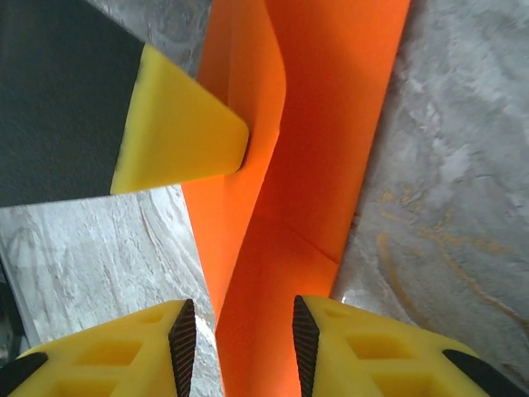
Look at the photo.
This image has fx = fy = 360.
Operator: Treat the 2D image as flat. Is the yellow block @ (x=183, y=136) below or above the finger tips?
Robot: above
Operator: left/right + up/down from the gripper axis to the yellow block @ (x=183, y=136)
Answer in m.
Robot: 0.015 meters left / 0.044 meters up
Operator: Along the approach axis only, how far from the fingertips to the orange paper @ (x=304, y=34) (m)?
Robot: 0.056 meters
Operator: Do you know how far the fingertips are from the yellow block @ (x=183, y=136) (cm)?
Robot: 4.9 centimeters
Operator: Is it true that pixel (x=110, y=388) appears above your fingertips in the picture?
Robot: no
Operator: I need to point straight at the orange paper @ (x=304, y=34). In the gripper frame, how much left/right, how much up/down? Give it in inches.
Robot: 0.8 inches right / 2.6 inches up
